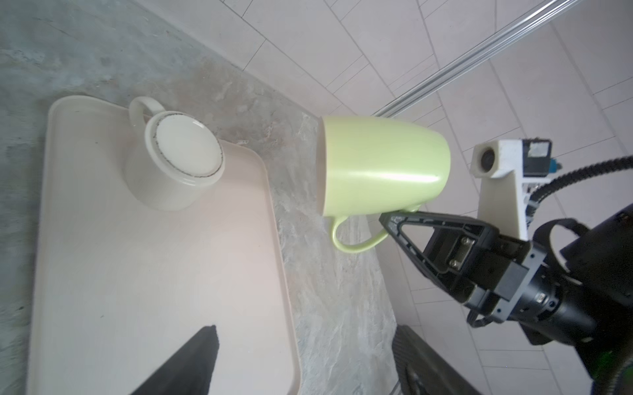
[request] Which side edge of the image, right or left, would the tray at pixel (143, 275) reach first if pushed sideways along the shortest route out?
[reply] left
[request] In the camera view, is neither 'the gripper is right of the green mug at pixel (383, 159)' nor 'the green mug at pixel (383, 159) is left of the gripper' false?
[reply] no
